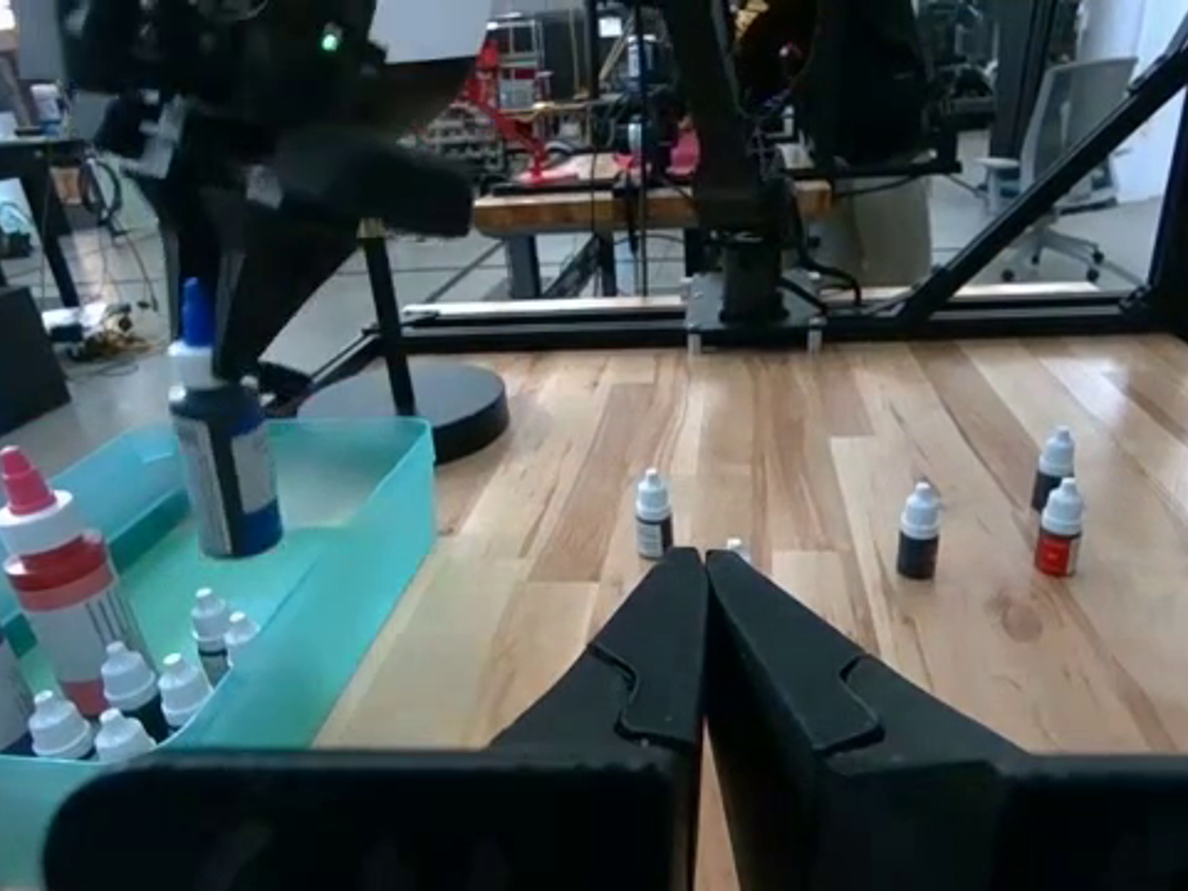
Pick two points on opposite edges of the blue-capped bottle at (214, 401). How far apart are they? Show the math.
Physical size ~ 11.6 cm
Edges: (189, 280), (247, 556)
Size in the image = sqrt((247 - 189)**2 + (556 - 280)**2) = 282 px
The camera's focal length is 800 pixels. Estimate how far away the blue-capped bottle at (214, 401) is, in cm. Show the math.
Distance from the camera = focal length * physical size / size in the image = 800 * 11.6 / 282 = 32.9 cm
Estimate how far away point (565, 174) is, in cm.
197.6
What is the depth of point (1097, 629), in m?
0.355
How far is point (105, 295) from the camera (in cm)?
388.5
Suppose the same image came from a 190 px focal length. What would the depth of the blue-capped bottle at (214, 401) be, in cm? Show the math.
Distance from the camera = focal length * physical size / size in the image = 190 * 11.6 / 282 = 7.8 cm
